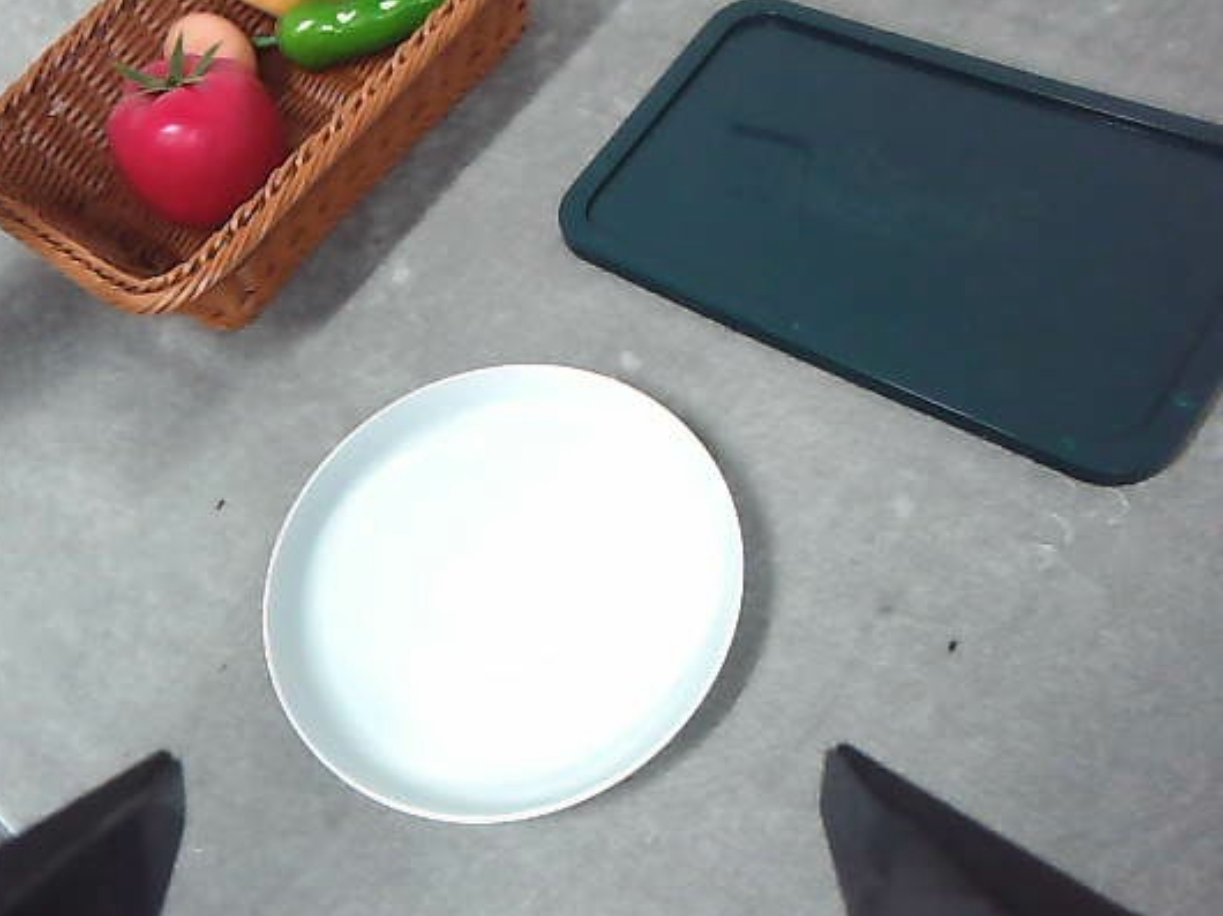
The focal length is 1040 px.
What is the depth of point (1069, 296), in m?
0.399
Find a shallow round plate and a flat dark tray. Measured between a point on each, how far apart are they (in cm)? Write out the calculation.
Shallow round plate: pixel (504, 594), depth ~ 40.3 cm
Flat dark tray: pixel (912, 224), depth ~ 43.0 cm
Difference in the image plane ~ 22.6 cm
Depth difference = 43.0 - 40.3 = 2.7 cm
Total distance = sqrt(difference in the image plane**2 + depth difference**2) = sqrt(22.6**2 + 2.7**2) = 22.8 cm
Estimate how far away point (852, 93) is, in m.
0.469
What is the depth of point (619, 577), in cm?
39.3
